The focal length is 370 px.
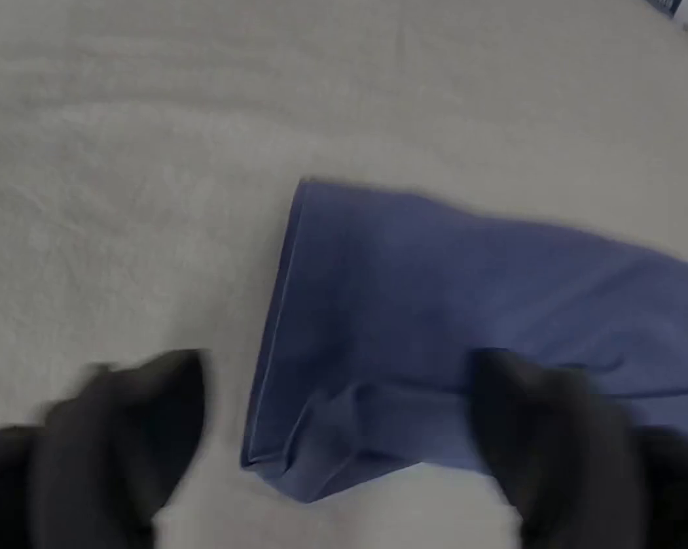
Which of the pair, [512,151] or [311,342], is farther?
[512,151]

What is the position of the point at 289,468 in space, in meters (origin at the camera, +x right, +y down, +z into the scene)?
(-0.022, 0.082, 0.143)

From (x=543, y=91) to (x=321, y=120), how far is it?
0.208m

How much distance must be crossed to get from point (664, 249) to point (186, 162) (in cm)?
35.2

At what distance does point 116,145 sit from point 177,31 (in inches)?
4.80

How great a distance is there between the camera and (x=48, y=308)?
145mm

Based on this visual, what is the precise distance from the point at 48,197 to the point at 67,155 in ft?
0.098

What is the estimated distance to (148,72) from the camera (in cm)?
20.5

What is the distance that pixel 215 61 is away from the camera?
218 mm

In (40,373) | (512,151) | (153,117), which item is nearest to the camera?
(40,373)

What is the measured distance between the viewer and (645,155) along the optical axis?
26.8 cm

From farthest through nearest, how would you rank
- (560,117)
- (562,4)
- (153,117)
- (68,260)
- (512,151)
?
1. (562,4)
2. (560,117)
3. (512,151)
4. (153,117)
5. (68,260)

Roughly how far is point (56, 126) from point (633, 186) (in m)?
0.438

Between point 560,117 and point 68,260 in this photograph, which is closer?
point 68,260

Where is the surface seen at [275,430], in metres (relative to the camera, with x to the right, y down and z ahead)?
(-0.028, 0.066, 0.147)

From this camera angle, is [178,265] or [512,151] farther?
[512,151]

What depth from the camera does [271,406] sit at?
149 millimetres

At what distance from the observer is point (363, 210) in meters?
0.187

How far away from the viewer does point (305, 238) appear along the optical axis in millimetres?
178

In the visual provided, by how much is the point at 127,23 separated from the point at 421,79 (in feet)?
0.814

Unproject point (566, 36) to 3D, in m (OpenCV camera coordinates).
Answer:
(0.277, -0.270, 0.330)

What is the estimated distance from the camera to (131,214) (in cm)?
17.0

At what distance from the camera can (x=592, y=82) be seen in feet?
0.974
